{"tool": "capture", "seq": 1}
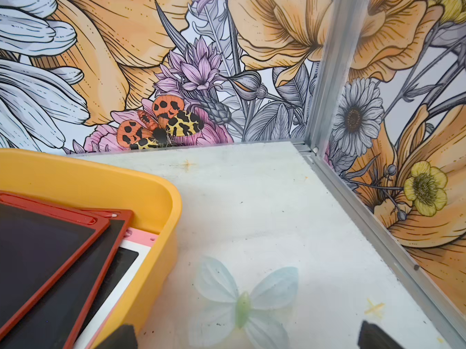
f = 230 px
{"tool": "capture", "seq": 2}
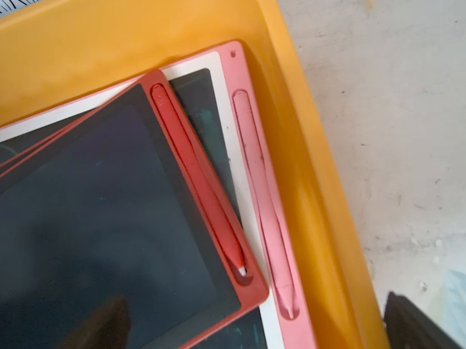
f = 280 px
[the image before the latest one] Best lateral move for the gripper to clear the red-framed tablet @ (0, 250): right.
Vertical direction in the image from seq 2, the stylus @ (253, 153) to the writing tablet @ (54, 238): down.
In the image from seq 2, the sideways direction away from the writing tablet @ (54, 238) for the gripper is right.
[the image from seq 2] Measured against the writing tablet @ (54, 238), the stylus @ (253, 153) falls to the right in the image.
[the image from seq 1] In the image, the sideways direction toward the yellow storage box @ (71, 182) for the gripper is left.
